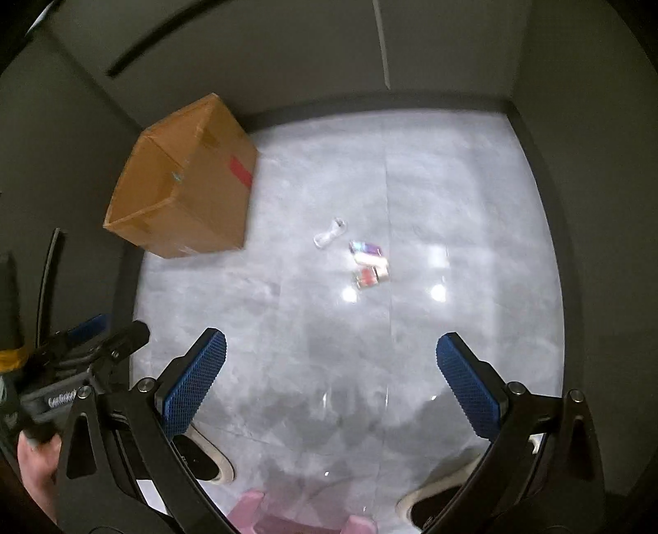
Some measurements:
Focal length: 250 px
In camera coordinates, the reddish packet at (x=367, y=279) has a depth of 44cm.
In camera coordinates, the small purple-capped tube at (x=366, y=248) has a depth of 46cm.
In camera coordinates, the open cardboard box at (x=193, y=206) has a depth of 37cm.
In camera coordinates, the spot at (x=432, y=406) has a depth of 34cm.
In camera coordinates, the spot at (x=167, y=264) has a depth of 53cm.
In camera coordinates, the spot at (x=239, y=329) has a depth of 39cm.
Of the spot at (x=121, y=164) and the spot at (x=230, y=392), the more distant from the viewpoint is the spot at (x=121, y=164).
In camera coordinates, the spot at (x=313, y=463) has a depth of 30cm.
